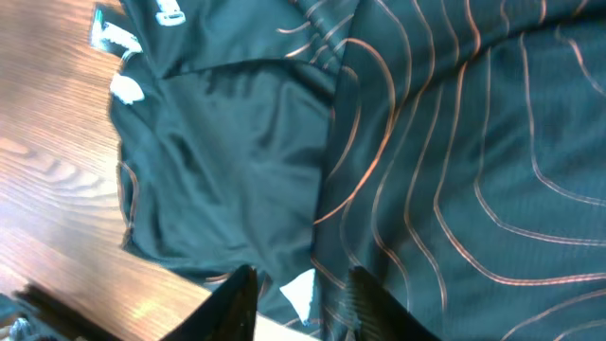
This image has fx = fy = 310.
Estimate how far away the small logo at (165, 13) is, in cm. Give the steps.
True span ≈ 1.6 cm
Edges: (156, 13), (184, 13)
Apparent span = 184 − 156 = 28 px
Distance from the camera = focal length × true span ÷ apparent span = 310 × 1.6 ÷ 28 = 17.7 cm
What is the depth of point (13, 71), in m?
0.279
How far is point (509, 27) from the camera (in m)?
0.130
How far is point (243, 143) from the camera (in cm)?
19.4
